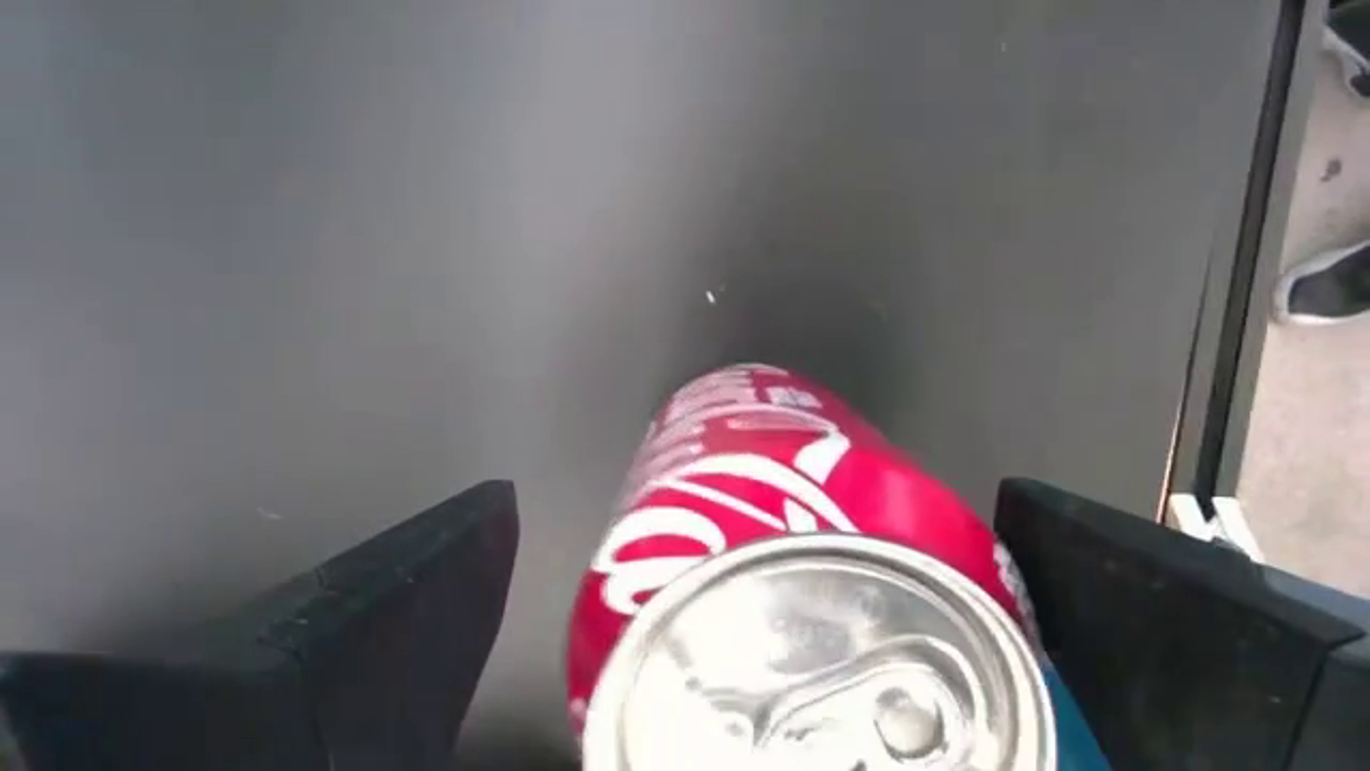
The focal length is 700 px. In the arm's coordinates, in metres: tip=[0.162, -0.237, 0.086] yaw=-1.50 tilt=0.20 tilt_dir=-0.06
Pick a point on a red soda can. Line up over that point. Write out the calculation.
Red soda can: at (820, 645)
Spot straight below the gripper: (755, 514)
Gap right in the image ≈ 0.003 m
Gap up in the image ≈ -0.004 m
Image right, in the arm's axes = (cos(yaw), sin(yaw)) = (cos(-1.50), sin(-1.50)) = (0.071, -0.997)
Image up, in the arm's axes = (-sin(yaw), cos(yaw)) = (0.997, 0.071)
Move = gap right × image right + gap up × image up = 0.003 × (0.071, -0.997) + (-0.004) × (0.997, 0.071) = (-0.004, -0.003) m
New position = tip + move = (0.162, -0.237) + (-0.004, -0.003) = (0.158, -0.240) m
Length of the move = √((-0.004)² + (-0.003)²) = 0.005 m
Lined up before the move (within 0.02 m)? 0.005 < 0.02, so yes
